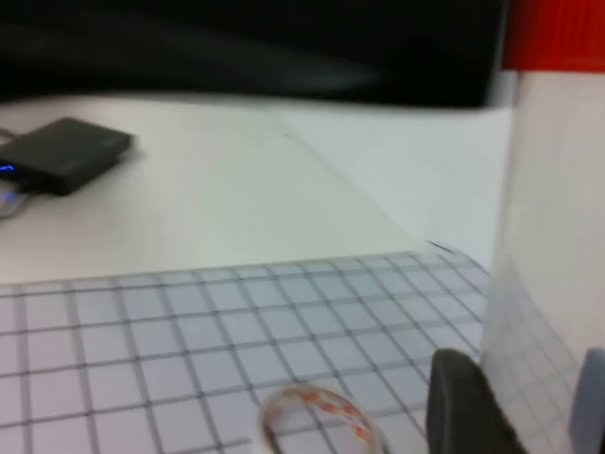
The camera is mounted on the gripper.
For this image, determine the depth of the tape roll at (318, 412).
45.8 centimetres
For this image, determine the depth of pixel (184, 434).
41.9 centimetres
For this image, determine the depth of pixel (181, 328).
52.7 centimetres
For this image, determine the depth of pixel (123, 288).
56.2 centimetres
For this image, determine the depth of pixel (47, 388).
43.0 centimetres
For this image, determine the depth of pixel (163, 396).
44.7 centimetres
